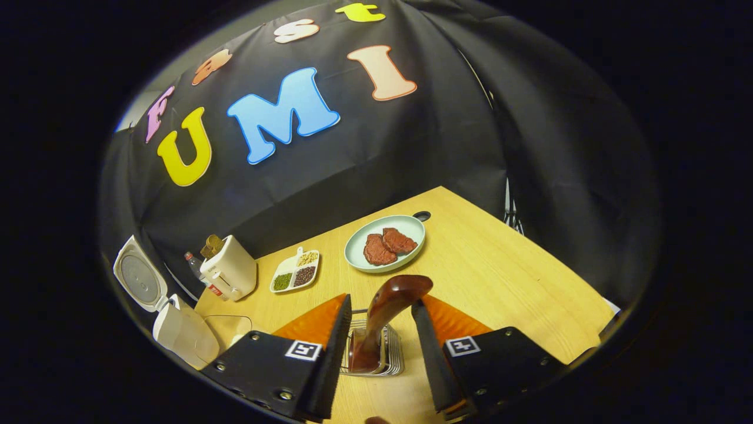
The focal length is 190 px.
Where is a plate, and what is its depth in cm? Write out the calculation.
Position in the image: (409, 225)
Edge pixels: (346, 260), (424, 228)
Span in pixels = √((424 - 346)² + (260 - 228)²) = 84 px
Physical span ≈ 19.5 cm
Depth = focal length × physical span / span in pixels = 190 × 19.5 / 84 = 44.1 cm
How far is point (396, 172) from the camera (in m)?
0.60
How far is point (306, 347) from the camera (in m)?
0.06
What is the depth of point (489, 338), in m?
0.06
